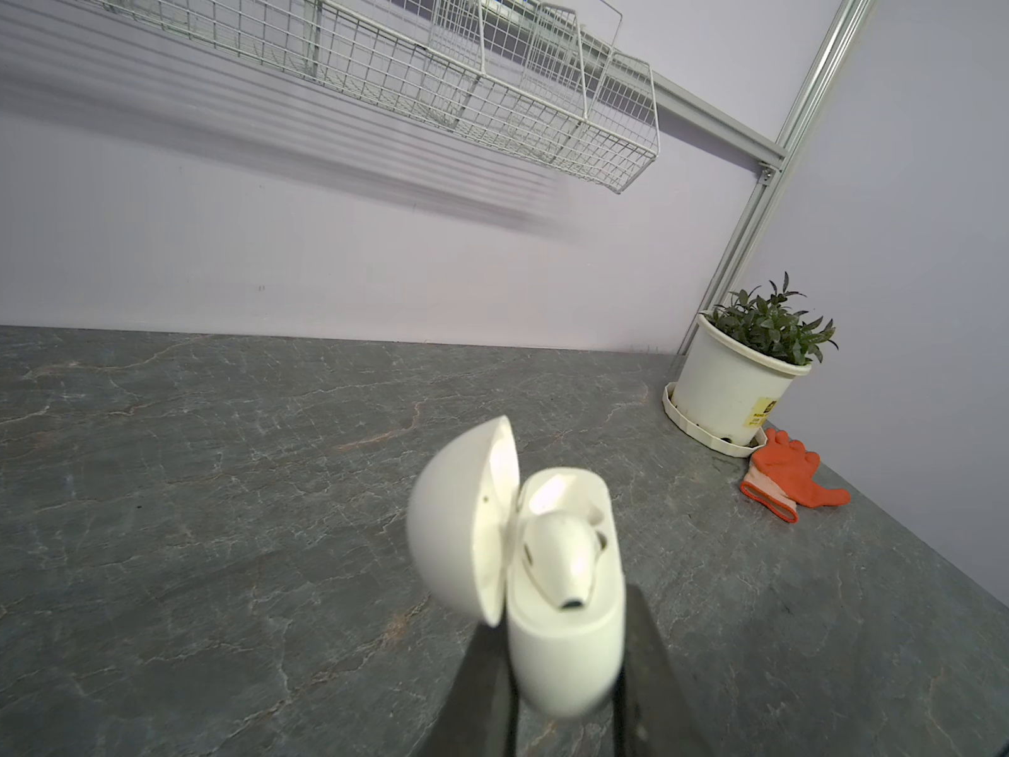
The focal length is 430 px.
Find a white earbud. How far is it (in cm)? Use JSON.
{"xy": [562, 545], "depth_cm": 7.2}
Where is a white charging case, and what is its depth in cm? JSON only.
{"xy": [470, 503], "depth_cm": 7.4}
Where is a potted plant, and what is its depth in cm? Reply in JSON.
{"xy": [756, 345], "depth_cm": 56.8}
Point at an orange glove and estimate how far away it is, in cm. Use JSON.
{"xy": [785, 461], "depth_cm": 60.7}
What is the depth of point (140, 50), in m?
0.364
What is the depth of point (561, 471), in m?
0.093
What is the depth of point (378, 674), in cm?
24.9
